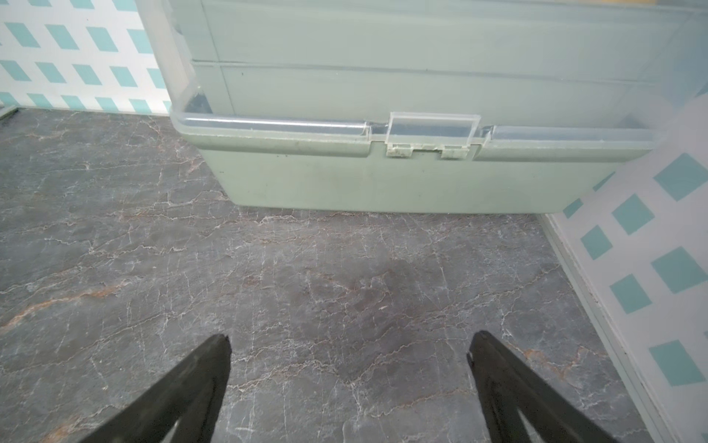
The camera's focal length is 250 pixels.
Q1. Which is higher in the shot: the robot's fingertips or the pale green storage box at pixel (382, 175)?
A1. the pale green storage box at pixel (382, 175)

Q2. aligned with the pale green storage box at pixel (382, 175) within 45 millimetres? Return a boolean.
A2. true

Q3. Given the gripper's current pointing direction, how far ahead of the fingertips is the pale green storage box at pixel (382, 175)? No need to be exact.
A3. roughly 170 millimetres

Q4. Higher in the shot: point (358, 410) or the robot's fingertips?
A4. the robot's fingertips

